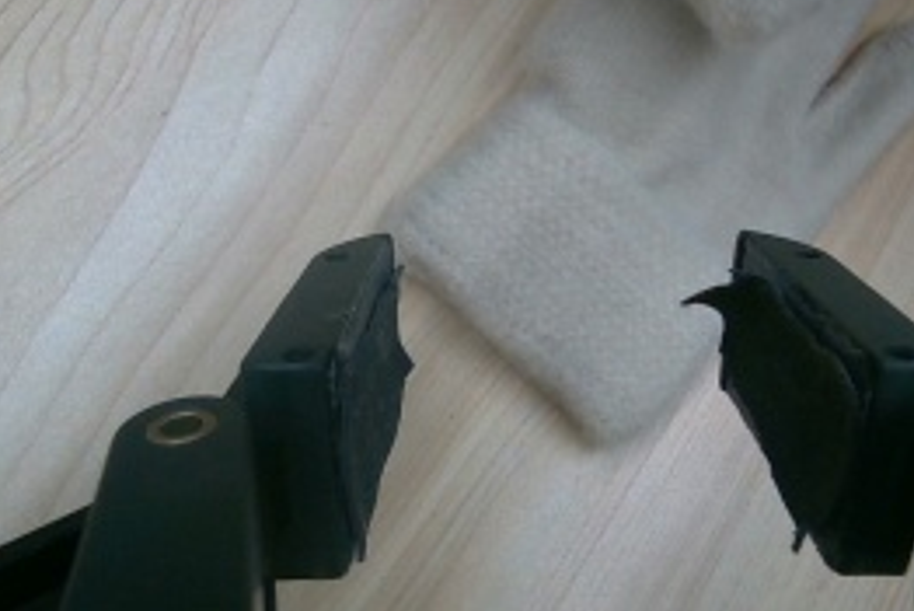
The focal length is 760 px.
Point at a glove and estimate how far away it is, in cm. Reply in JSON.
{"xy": [668, 141], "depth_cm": 19.2}
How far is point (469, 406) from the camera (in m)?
0.176
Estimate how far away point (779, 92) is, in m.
0.215
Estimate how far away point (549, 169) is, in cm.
17.9
